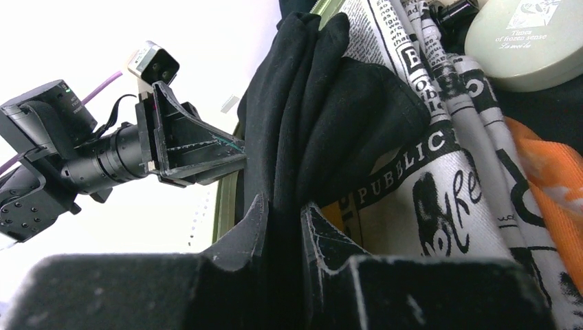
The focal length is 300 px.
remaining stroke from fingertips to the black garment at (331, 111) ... 3 cm
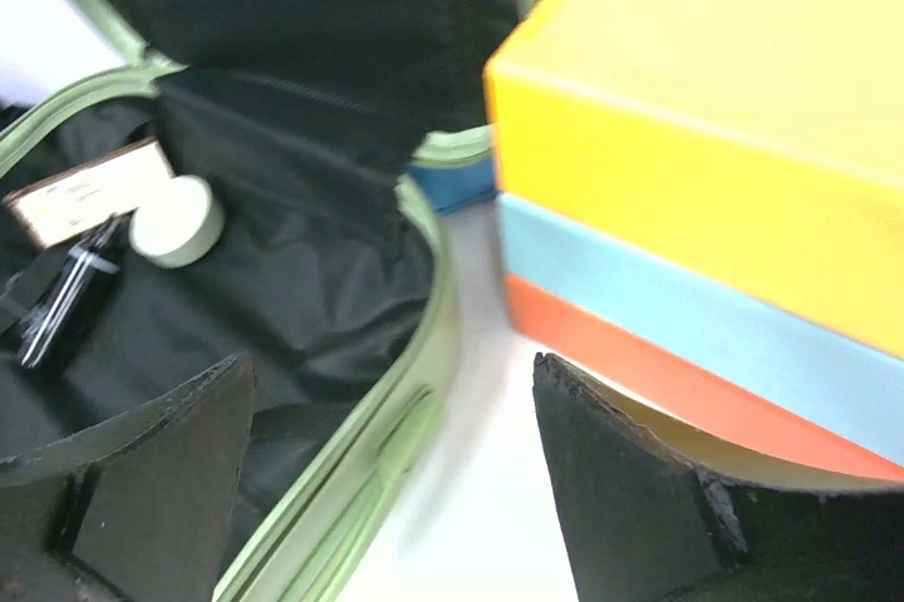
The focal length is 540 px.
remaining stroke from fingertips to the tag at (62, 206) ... 28 cm
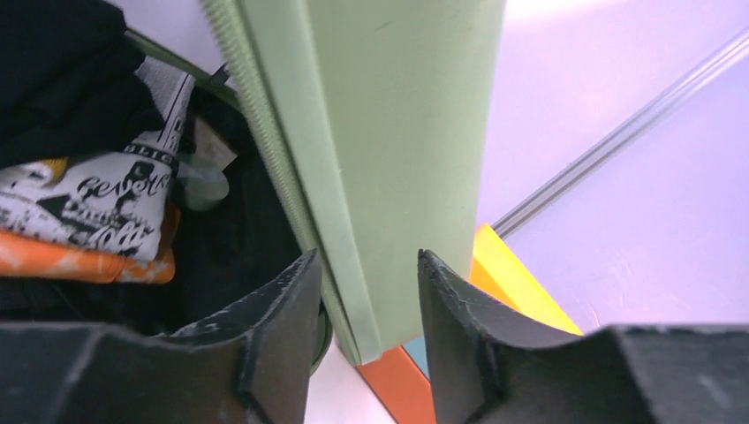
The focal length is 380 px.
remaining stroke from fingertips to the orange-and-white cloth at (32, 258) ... 6 cm
